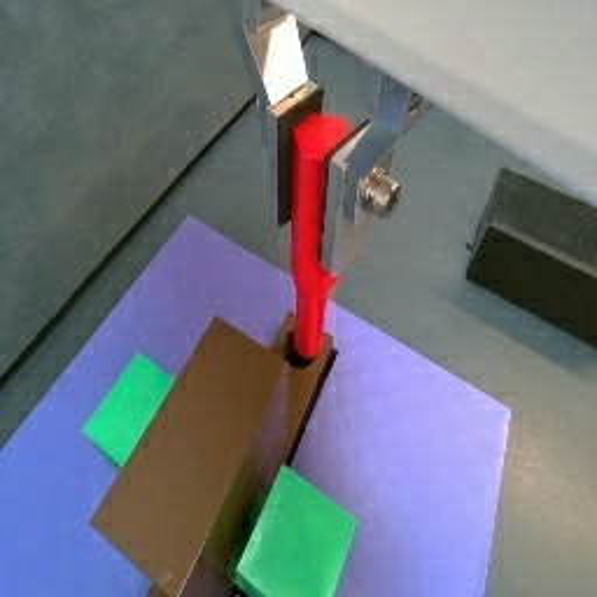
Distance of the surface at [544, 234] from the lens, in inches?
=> 12.9 inches.
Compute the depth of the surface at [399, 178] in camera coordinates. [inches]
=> 15.0 inches.
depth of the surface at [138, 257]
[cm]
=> 31.7 centimeters.
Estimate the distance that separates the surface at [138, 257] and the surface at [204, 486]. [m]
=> 0.248 meters.
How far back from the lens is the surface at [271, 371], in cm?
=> 12.1 centimeters.
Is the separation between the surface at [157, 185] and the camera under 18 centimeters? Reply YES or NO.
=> NO.
